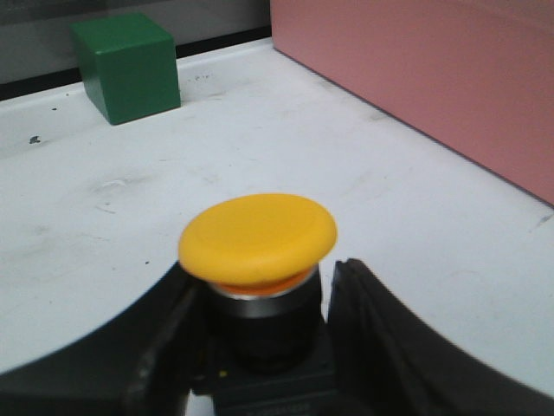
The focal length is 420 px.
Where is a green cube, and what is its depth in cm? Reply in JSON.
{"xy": [126, 65], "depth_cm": 25.4}
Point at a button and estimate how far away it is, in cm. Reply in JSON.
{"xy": [258, 251], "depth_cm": 9.5}
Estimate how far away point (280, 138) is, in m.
0.273
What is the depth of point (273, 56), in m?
0.362
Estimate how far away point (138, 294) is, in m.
0.178
